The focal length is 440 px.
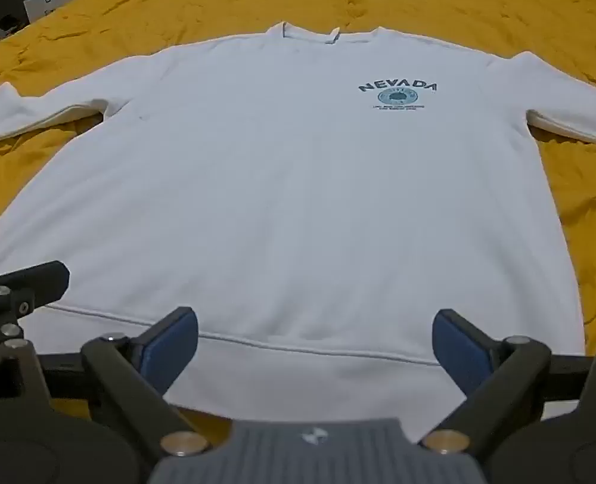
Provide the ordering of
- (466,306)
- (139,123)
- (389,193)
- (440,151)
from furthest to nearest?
(139,123)
(440,151)
(389,193)
(466,306)

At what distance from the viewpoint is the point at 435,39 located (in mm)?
641

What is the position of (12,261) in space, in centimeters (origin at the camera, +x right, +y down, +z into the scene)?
(-22.0, 1.9, 29.4)

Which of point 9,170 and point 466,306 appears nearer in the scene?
point 466,306

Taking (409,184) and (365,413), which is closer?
(365,413)

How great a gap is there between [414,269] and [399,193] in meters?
0.08

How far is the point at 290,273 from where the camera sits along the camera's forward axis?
299 millimetres

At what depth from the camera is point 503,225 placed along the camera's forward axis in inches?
12.29

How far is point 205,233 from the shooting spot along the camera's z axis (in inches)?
13.02

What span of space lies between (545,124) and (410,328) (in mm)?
320

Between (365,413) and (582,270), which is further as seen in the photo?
(582,270)

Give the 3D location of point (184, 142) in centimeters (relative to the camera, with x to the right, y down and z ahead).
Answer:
(-11.4, -9.7, 42.7)

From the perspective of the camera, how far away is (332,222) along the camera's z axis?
1.080 feet

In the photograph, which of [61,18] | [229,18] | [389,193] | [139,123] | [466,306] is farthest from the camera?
[61,18]

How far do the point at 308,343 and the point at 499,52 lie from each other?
57.3 cm

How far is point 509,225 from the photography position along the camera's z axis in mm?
312

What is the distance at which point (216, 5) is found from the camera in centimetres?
85.1

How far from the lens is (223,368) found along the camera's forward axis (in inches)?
9.95

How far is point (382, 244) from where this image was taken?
0.31 metres

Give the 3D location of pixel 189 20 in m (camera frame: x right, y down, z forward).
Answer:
(-0.220, -0.433, 0.788)

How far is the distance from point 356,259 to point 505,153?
8.10 inches

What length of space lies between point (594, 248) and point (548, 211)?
0.168 feet

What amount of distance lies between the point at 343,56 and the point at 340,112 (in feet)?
0.60
